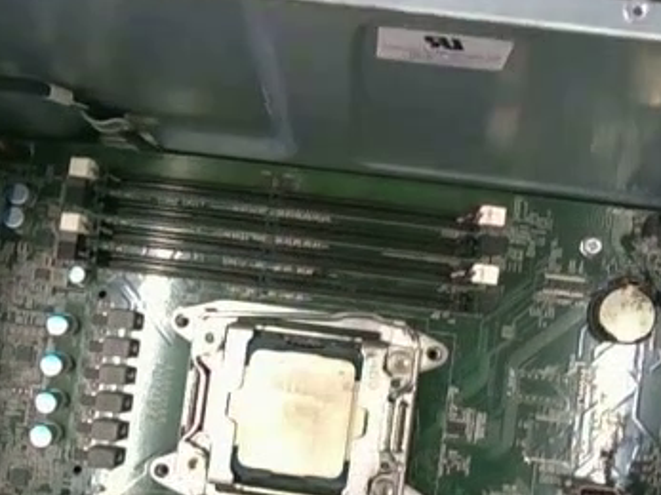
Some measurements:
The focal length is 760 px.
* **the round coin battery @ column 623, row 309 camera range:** 27.6cm
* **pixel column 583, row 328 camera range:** 28.1cm
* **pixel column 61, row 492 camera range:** 27.6cm
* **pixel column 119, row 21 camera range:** 18.9cm
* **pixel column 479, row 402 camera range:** 27.7cm
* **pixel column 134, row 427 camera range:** 27.9cm
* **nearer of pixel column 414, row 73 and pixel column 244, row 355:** Pixel column 414, row 73
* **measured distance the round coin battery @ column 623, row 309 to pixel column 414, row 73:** 13.3cm
